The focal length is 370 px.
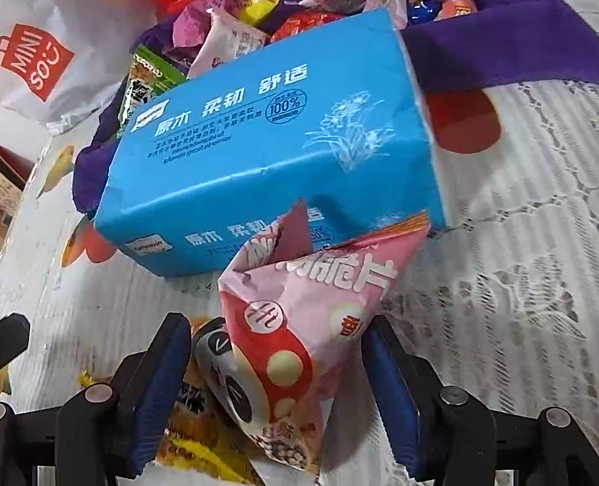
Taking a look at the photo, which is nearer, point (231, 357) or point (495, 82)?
point (231, 357)

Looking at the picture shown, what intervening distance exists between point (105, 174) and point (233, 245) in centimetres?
15.0

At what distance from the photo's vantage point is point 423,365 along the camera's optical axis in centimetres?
9.3

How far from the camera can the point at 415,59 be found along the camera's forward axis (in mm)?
166

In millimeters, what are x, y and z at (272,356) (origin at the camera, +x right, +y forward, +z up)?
(-7, 100, -32)

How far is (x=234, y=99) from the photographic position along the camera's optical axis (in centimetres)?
14.5

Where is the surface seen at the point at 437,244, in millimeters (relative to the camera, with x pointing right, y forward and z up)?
(55, 143, -1)

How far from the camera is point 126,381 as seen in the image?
0.082m

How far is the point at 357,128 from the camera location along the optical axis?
0.112m

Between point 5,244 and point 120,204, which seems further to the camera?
point 5,244

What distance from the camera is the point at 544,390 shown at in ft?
0.323

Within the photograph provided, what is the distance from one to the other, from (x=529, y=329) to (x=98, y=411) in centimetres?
13.3

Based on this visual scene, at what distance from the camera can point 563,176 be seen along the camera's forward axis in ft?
0.422

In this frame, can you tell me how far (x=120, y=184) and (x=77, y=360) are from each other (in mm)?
129

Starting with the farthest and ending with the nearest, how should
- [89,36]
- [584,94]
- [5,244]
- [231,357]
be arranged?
[5,244]
[89,36]
[584,94]
[231,357]

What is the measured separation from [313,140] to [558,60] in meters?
0.143

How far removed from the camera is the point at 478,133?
15.7 cm

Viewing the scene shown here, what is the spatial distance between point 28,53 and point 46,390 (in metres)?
0.376

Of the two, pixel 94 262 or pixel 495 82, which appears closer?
pixel 495 82

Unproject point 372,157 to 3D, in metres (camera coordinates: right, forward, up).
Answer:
(0.023, 0.112, 0.026)

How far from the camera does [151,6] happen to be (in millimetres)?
349

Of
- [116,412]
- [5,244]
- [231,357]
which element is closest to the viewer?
[116,412]

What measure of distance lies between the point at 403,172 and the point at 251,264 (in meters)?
0.056
